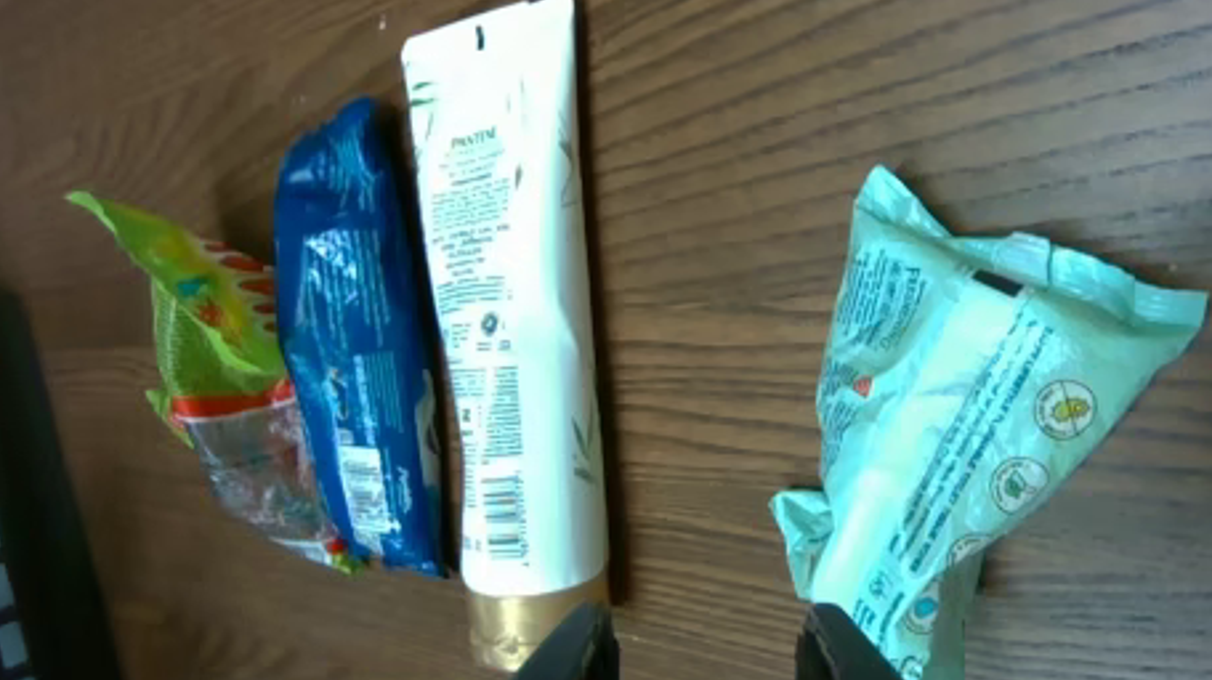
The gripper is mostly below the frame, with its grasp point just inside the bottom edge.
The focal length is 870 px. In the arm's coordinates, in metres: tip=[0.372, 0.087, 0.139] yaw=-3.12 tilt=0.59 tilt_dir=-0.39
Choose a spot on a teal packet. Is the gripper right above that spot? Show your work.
Teal packet: pixel (1003, 338)
Where the gripper would land: (965, 413)
Offset right in the image ≈ 0.005 m
Offset up in the image ≈ 0.016 m
Image right, in the arm's axes = (cos(yaw), sin(yaw)) = (cos(-3.12), sin(-3.12)) = (-1.000, -0.022)
Image up, in the arm's axes = (-sin(yaw), cos(yaw)) = (0.022, -1.000)
Move = offset right * image right + offset up * image up = 0.005 * (-1.000, -0.022) + 0.016 * (0.022, -1.000) = (-0.005, -0.016) m
New position = tip + move = (0.372, 0.087) + (-0.005, -0.016) = (0.367, 0.071) m
Length of the move = sqrt((-0.005)^2 + (-0.016)^2) = 0.017 m
Lined up (within 0.02 m)? 0.017 < 0.02, so yes
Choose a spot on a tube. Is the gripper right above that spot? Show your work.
Tube: pixel (487, 70)
Where the gripper would land: (965, 413)
Offset right in the image ≈ -0.169 m
Offset up in the image ≈ 0.080 m
Image right, in the arm's axes = (cos(yaw), sin(yaw)) = (cos(-3.12), sin(-3.12)) = (-1.000, -0.022)
Image up, in the arm's axes = (-sin(yaw), cos(yaw)) = (0.022, -1.000)
Move = offset right * image right + offset up * image up = -0.169 * (-1.000, -0.022) + 0.080 * (0.022, -1.000) = (0.171, -0.076) m
New position = tip + move = (0.372, 0.087) + (0.171, -0.076) = (0.543, 0.011) m
Length of the move = sqrt(0.171^2 + (-0.076)^2) = 0.187 m
Lined up (within 0.02 m)? 0.187 >= 0.02, so no
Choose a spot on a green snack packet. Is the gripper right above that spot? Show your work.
Green snack packet: pixel (221, 399)
Where the gripper would land: (965, 413)
Offset right in the image ≈ -0.283 m
Offset up in the image ≈ -0.042 m
Image right, in the arm's axes = (cos(yaw), sin(yaw)) = (cos(-3.12), sin(-3.12)) = (-1.000, -0.022)
Image up, in the arm's axes = (-sin(yaw), cos(yaw)) = (0.022, -1.000)
Move = offset right * image right + offset up * image up = -0.283 * (-1.000, -0.022) + (-0.042) * (0.022, -1.000) = (0.282, 0.048) m
New position = tip + move = (0.372, 0.087) + (0.282, 0.048) = (0.654, 0.135) m
Length of the move = sqrt(0.282^2 + 0.048^2) = 0.286 m
Lined up (within 0.02 m)? 0.286 >= 0.02, so no
